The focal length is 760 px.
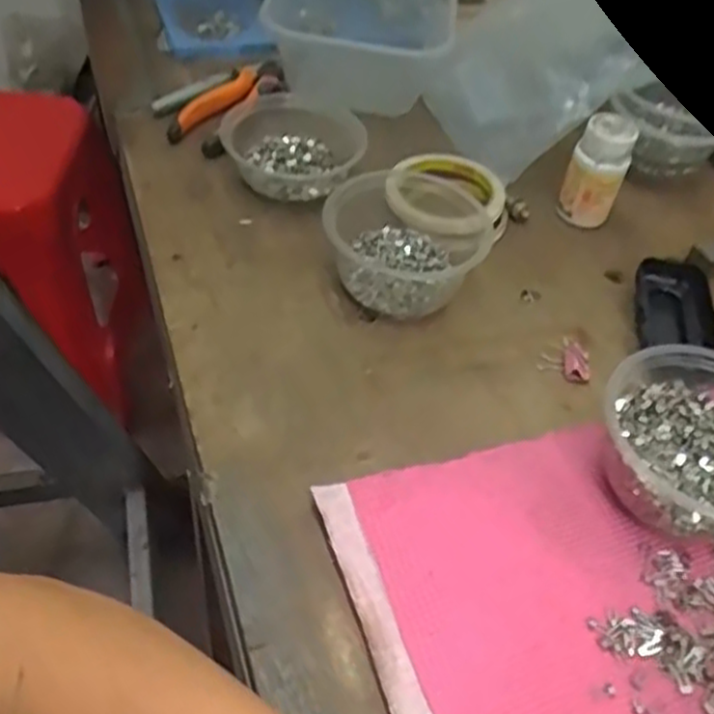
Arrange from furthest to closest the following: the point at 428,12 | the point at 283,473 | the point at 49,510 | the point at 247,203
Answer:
the point at 49,510 > the point at 428,12 > the point at 247,203 > the point at 283,473

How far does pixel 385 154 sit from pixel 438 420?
28.9cm

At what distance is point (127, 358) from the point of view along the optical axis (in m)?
1.177

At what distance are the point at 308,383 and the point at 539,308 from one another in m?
0.190

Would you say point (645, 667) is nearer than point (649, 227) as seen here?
Yes

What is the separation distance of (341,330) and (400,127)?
254 mm

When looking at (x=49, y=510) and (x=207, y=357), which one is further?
(x=49, y=510)

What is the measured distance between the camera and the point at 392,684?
1.204 feet

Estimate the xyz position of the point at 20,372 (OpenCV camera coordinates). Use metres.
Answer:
(-0.381, 0.018, 0.864)

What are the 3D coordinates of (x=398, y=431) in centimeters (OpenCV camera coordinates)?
(2.6, 4.7, 47.7)

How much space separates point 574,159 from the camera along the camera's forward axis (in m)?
0.613

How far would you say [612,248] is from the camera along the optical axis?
0.622 meters

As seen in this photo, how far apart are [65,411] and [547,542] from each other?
2.637ft

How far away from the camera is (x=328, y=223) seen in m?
0.534

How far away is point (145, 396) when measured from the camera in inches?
48.48

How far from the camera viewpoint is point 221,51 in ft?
2.436

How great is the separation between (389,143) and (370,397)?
0.292 metres

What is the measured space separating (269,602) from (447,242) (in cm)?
29.6

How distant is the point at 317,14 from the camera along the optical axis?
77.2 centimetres

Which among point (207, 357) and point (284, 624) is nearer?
point (284, 624)

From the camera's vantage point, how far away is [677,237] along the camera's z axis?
0.636 meters

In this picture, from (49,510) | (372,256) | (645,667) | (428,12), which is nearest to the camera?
(645,667)

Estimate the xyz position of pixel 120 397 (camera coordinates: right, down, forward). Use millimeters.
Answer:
(-381, 64, 1225)
